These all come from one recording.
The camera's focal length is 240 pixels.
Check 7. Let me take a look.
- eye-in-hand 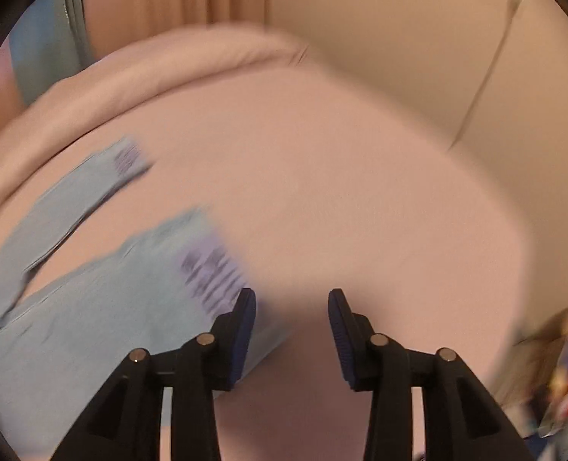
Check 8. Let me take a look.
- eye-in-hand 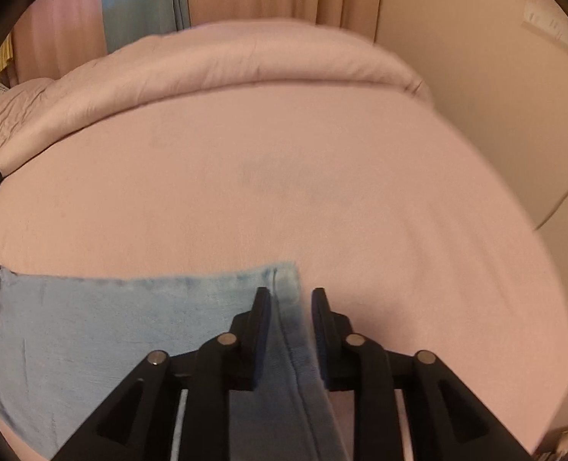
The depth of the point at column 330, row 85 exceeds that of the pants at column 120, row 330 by 23.0 cm.
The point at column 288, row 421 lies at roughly 10.7 cm from the camera.
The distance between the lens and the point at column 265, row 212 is 20.8 cm.
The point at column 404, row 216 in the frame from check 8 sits 22.0 cm from the camera.
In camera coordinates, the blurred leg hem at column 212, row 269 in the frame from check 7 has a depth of 15.6 cm.
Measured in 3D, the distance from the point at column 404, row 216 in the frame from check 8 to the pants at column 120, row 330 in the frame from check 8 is 27.6 cm.
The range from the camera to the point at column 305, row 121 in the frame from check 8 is 29.8 cm.
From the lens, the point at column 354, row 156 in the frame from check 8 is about 26.3 cm away.
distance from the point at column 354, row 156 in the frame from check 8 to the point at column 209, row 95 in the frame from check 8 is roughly 25.9 cm
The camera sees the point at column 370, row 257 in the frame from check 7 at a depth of 16.0 cm.
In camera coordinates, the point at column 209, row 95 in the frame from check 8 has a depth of 33.1 cm.
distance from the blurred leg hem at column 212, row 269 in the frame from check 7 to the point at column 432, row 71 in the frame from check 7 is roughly 61.9 cm
